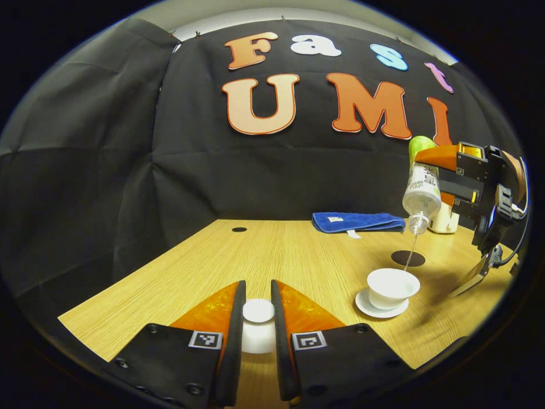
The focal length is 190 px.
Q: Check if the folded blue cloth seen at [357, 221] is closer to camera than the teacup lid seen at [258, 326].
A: no
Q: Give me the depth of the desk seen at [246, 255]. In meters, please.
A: approx. 0.430 m
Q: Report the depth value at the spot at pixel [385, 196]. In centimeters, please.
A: approx. 66.8 cm
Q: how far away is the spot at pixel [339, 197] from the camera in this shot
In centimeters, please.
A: approx. 70.0 cm
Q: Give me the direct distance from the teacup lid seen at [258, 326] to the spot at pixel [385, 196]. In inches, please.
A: approx. 30.4 in
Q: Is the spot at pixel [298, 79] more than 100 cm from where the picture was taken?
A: no
